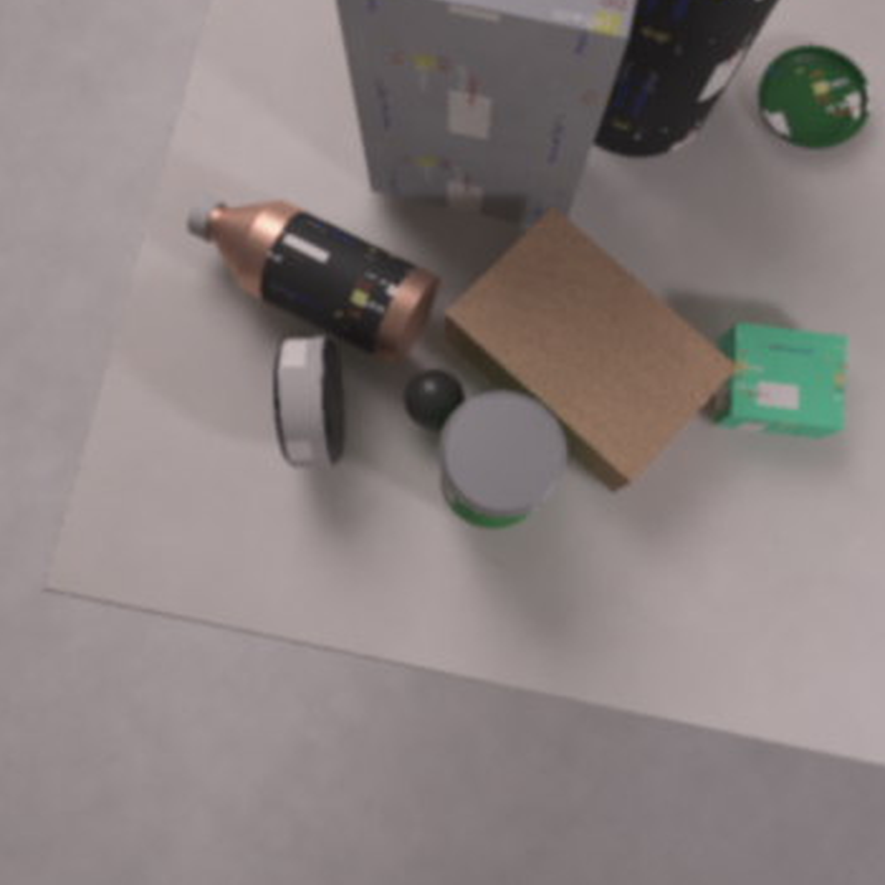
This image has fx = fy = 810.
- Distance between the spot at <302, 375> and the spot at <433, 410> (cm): 9.3
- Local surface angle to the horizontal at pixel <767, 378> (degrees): 0
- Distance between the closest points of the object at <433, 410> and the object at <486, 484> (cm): 0.7
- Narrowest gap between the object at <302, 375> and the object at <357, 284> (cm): 0.7
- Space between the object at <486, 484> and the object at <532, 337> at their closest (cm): 1.3
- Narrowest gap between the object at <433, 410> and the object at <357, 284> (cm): 1.4
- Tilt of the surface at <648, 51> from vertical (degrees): 1
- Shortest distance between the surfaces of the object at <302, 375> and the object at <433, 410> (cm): 4.3
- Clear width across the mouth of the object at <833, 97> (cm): 7.9
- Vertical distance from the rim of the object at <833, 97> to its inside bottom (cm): 1.0
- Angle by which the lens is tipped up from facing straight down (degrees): 10
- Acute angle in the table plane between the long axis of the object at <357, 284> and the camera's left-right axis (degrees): 27
